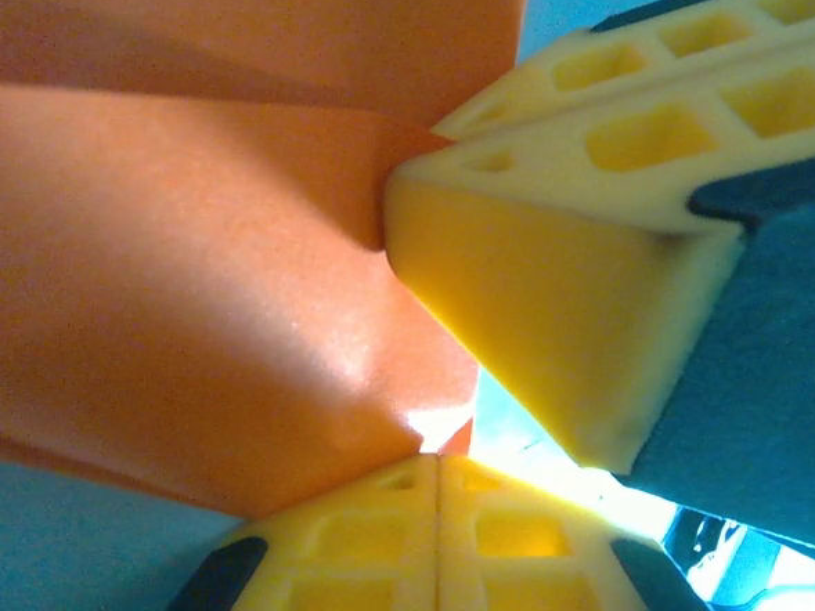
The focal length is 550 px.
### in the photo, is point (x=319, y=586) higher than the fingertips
no

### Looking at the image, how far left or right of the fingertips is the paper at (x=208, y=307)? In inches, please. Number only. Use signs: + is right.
-1.0

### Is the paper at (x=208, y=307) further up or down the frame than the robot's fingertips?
up

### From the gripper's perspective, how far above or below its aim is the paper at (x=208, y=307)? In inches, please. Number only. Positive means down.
-1.8

